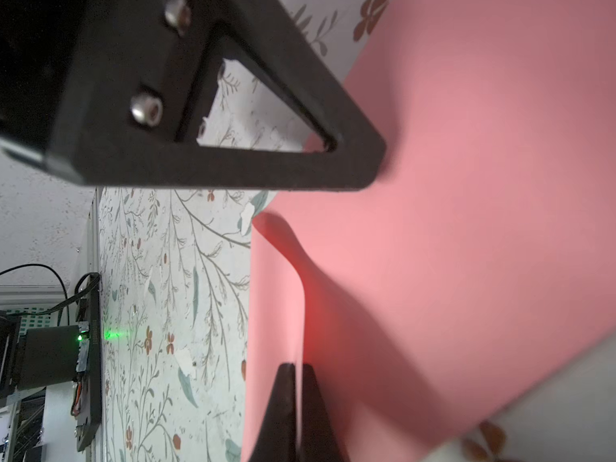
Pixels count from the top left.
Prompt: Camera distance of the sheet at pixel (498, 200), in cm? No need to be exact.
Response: 7 centimeters

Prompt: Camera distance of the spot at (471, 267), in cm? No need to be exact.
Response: 7 centimeters

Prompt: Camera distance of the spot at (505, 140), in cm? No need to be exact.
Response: 7 centimeters

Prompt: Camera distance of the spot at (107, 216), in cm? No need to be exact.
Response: 40 centimeters

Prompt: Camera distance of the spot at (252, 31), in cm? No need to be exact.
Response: 7 centimeters

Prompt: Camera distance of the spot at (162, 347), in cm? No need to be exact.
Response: 19 centimeters

